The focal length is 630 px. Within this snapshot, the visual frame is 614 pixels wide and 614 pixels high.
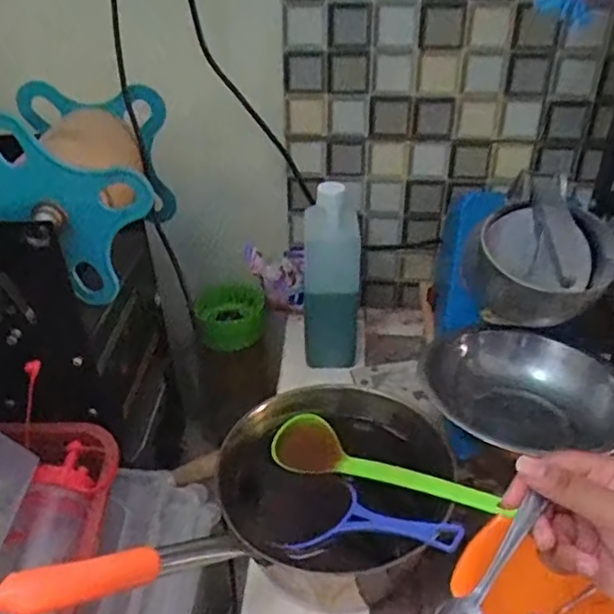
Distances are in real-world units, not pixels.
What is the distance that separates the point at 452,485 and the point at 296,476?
0.467 ft

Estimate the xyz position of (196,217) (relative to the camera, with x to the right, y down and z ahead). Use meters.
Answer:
(-0.146, -0.119, 0.828)

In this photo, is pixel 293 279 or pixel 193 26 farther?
pixel 293 279

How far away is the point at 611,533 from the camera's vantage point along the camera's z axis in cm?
34.5

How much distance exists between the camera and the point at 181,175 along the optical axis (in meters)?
0.791

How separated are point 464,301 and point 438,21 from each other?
11.89 inches

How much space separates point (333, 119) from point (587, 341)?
37.2 centimetres

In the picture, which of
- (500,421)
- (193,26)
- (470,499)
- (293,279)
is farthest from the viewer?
(293,279)

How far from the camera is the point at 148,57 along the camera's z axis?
2.273 feet

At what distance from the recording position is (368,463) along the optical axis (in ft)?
1.783

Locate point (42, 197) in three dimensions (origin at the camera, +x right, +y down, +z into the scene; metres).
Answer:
(-0.218, -0.090, 0.515)

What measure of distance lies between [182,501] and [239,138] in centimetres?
41.0

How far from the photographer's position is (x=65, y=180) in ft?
1.658

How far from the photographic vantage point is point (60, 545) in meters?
0.510

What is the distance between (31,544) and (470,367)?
1.358 feet

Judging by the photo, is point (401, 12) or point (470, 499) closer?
point (470, 499)

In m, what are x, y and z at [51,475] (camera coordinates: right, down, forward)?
(-0.215, 0.142, 0.526)

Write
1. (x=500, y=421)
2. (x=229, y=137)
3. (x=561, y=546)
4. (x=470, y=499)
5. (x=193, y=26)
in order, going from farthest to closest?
(x=229, y=137) → (x=193, y=26) → (x=500, y=421) → (x=470, y=499) → (x=561, y=546)

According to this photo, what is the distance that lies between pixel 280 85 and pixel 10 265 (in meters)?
0.363

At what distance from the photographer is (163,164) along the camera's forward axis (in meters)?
0.788

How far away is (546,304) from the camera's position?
1.646ft

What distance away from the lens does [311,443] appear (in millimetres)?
579
